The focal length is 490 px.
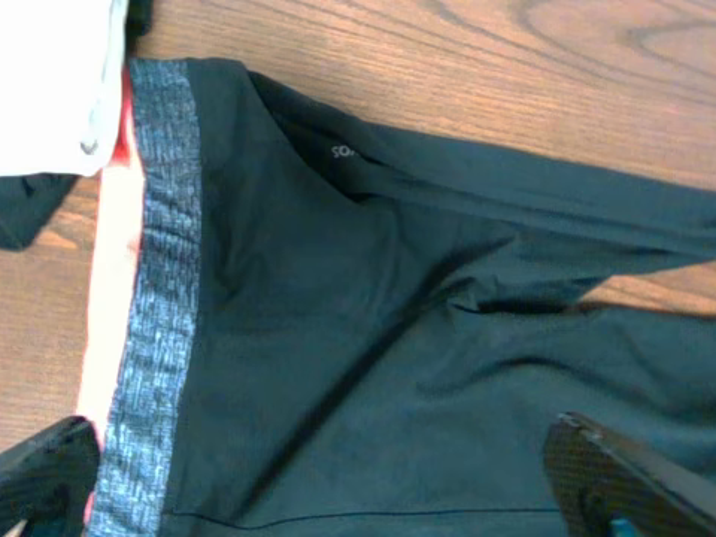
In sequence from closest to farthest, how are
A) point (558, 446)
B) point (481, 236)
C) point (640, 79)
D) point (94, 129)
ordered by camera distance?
point (558, 446)
point (94, 129)
point (481, 236)
point (640, 79)

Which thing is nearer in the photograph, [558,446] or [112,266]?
[558,446]

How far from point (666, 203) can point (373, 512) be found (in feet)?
1.057

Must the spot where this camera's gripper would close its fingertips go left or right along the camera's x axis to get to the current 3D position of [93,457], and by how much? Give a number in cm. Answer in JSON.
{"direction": "left", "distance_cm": 4.5}

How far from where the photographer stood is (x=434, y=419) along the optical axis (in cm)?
30.7

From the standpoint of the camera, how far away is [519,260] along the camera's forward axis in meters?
0.349

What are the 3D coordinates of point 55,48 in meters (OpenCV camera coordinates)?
(-0.150, -0.110, 0.229)

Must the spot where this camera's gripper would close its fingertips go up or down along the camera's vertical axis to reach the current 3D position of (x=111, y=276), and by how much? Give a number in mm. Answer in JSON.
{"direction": "up", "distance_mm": 29}

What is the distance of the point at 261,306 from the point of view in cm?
29.2

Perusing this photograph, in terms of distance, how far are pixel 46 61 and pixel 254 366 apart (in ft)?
0.633

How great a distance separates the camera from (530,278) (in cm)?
34.8

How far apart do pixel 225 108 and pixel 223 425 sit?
196 millimetres

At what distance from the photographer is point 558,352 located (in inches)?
13.37

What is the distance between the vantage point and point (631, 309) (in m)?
0.364

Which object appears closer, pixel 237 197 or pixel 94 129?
pixel 94 129

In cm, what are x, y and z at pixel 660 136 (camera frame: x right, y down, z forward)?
(24.7, -10.9, 41.3)

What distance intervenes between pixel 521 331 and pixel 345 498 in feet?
0.516

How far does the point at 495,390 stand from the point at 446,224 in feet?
0.377

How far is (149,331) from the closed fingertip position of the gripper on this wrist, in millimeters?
206

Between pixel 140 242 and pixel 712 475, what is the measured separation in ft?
1.343

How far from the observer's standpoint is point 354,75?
1.160 feet

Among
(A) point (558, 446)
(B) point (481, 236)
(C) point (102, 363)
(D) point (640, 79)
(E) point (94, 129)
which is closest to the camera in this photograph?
(A) point (558, 446)

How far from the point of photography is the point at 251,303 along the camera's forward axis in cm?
29.1

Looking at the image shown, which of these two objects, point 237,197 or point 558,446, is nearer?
point 558,446

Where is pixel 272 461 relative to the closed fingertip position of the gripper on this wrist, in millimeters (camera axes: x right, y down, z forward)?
(-42, 78, 181)

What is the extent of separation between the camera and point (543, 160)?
37.6 centimetres

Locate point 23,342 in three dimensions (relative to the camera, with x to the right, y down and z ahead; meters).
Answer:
(-0.189, 0.042, 0.258)
